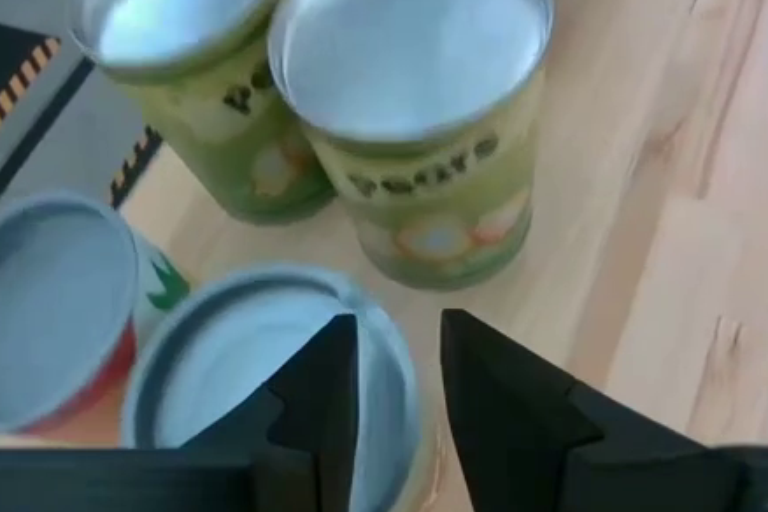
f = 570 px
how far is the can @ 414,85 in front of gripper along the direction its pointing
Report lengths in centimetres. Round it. approx. 3 centimetres
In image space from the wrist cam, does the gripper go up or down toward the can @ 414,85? up
